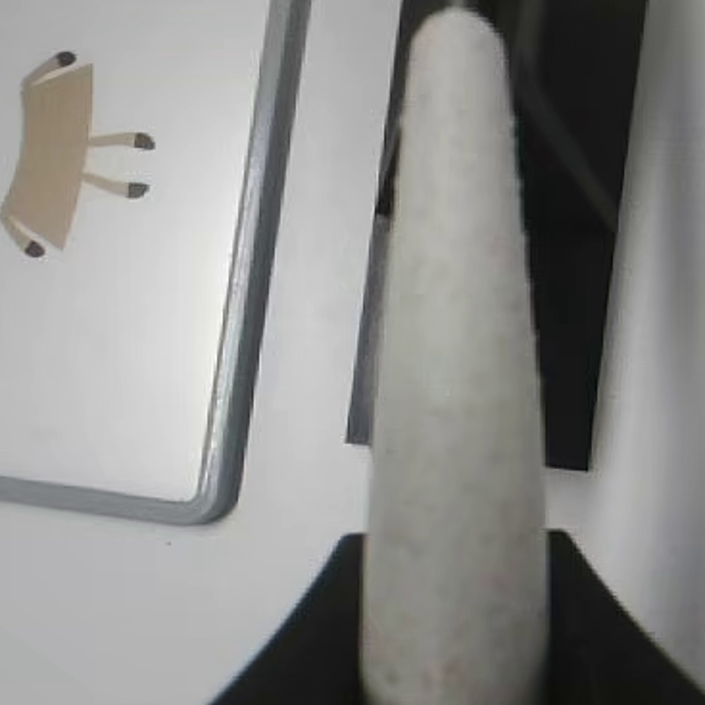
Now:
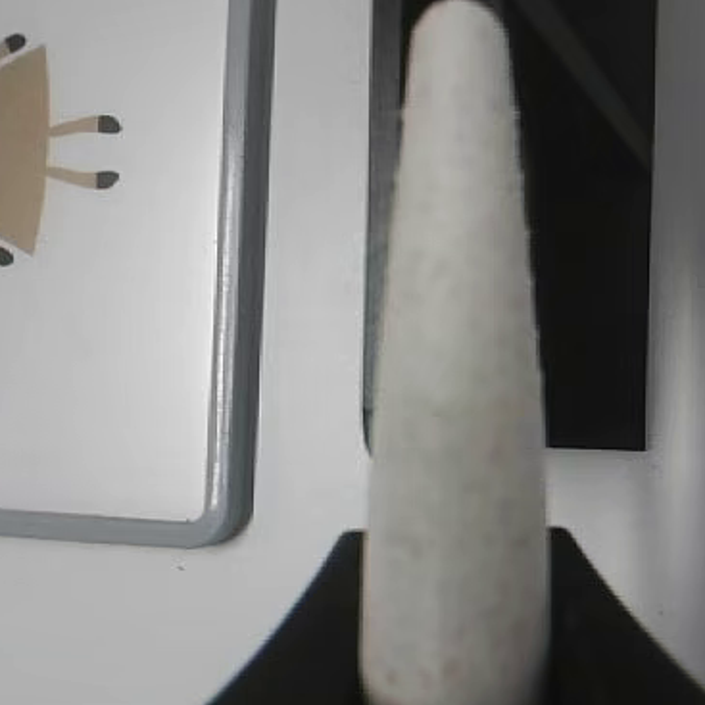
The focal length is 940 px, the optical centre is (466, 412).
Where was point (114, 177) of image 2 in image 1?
[144, 189]
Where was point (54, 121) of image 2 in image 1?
[94, 133]
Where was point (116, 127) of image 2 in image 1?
[150, 145]
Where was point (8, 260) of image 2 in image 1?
[39, 253]
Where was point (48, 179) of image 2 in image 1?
[83, 184]
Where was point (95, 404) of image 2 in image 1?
[106, 388]
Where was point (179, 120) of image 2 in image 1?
[208, 144]
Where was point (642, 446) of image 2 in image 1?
[586, 467]
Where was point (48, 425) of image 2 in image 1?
[62, 403]
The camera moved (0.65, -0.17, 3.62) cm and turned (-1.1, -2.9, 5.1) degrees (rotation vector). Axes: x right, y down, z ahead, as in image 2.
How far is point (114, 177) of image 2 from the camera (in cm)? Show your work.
Match in image 1: (144, 189)
Lens distortion: small
Without the rotation = (144, 189) rotated by (1.1, 2.9, -5.1) degrees = (176, 201)
Parallax in x = 176 - 114 = 62 px
Pixels from centre = 176 - 466 = -290 px
Depth = (focal length * move right - pixels from centre * move ahead) / parallax = (940 * 0.65 - (-290) * 3.62) / 62 = (611 - (-1049.8)) / 62 = 1660.8 / 62 = 26.8 cm
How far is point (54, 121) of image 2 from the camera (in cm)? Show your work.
Match in image 1: (94, 133)
Lens distortion: small
Without the rotation = (94, 133) rotated by (1.1, 2.9, -5.1) degrees = (122, 151)
Parallax in x = 122 - 54 = 68 px
Pixels from centre = 122 - 466 = -344 px
Depth = (focal length * move right - pixels from centre * move ahead) / parallax = (940 * 0.65 - (-344) * 3.62) / 68 = (611 - (-1245.28)) / 68 = 1856.28 / 68 = 27.3 cm
